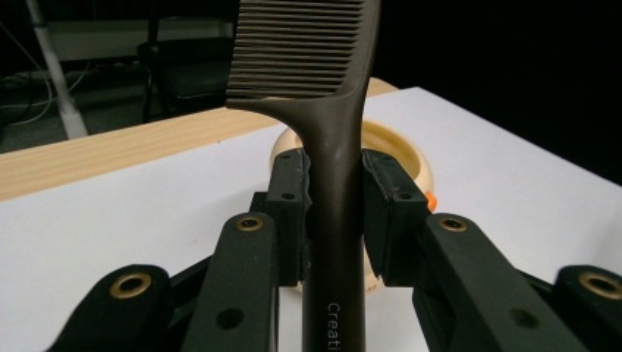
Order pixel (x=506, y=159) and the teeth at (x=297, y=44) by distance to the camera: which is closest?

I'd say the teeth at (x=297, y=44).

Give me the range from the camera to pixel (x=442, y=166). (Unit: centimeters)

Roughly 38.2cm.

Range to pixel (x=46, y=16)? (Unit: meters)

Maybe 1.148m.

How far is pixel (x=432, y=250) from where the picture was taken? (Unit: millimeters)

Its depth is about 68mm.

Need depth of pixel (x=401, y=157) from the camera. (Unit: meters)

That's 0.216m.

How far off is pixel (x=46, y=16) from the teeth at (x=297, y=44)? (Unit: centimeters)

approx 151.4cm

